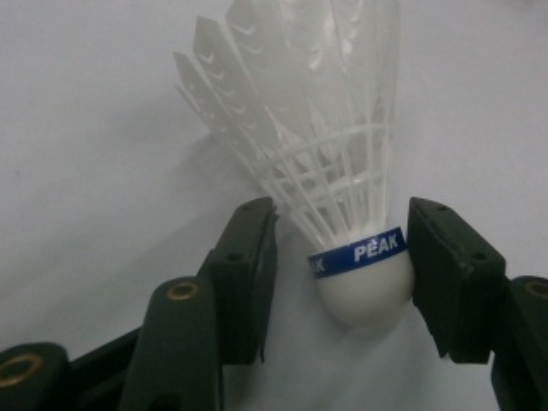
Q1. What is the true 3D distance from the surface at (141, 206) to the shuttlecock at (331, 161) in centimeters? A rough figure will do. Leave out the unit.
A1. 6

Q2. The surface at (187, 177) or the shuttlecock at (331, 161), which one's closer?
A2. shuttlecock at (331, 161)

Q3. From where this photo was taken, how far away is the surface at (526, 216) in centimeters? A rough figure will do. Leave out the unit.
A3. 13

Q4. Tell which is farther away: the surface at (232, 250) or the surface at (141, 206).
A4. surface at (141, 206)

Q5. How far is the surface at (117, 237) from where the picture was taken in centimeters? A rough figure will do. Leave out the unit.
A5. 11

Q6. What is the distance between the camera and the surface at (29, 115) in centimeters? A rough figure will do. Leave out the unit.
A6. 12

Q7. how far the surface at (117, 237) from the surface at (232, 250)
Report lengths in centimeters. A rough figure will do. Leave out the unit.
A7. 5

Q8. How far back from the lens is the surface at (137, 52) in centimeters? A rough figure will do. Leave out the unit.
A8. 14

